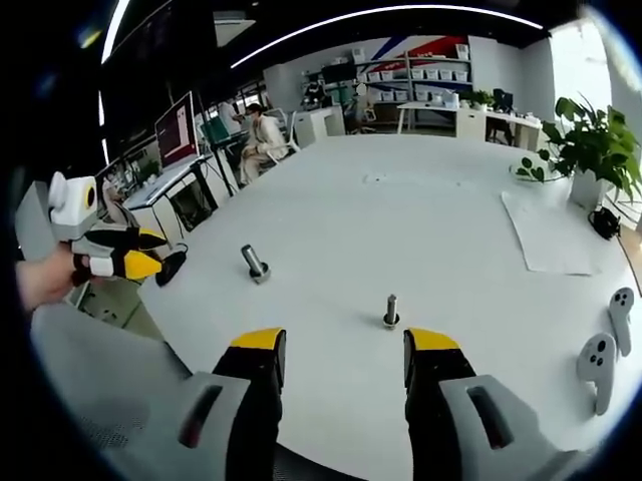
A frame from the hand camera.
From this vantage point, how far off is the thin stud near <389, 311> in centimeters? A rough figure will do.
Around 22 cm
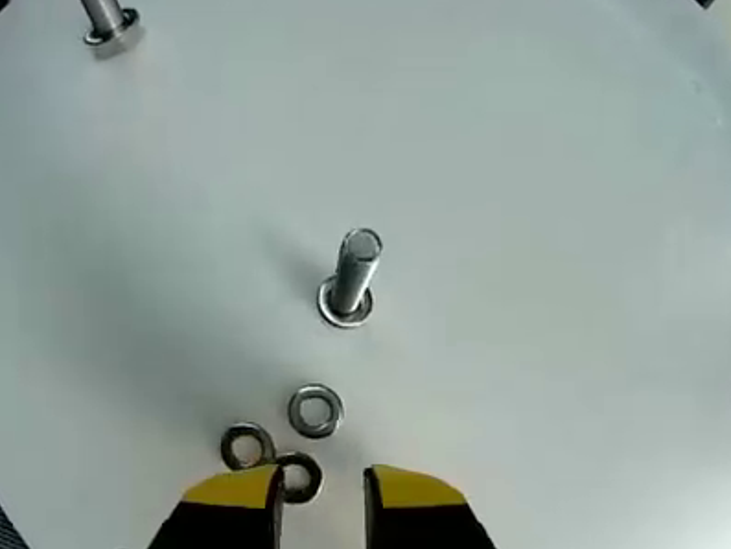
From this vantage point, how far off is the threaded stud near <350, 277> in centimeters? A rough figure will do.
Around 10 cm
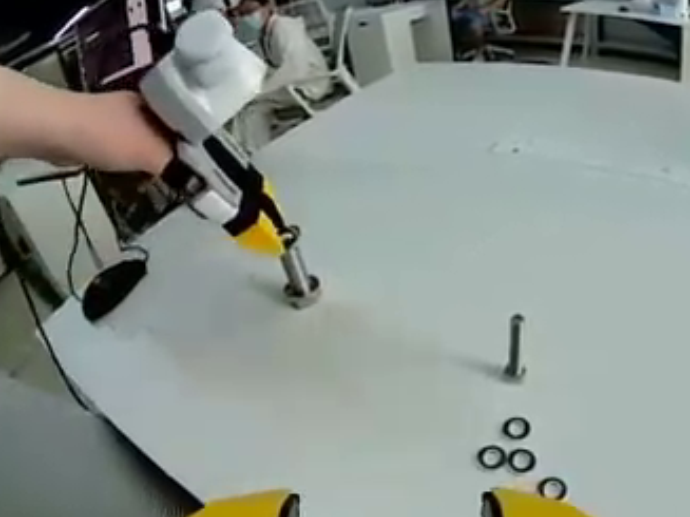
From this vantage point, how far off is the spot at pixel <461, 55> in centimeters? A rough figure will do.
Around 426 cm
